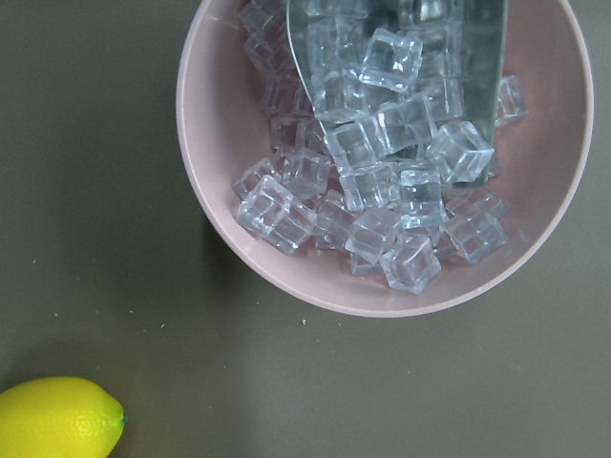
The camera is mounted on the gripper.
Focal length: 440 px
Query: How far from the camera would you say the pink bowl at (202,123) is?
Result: 226mm
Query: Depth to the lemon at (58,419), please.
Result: 264mm
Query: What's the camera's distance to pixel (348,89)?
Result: 219mm
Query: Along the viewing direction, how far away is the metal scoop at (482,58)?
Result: 216mm
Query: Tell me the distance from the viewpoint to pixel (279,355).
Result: 316mm
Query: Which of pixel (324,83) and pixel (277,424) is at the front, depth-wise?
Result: pixel (324,83)
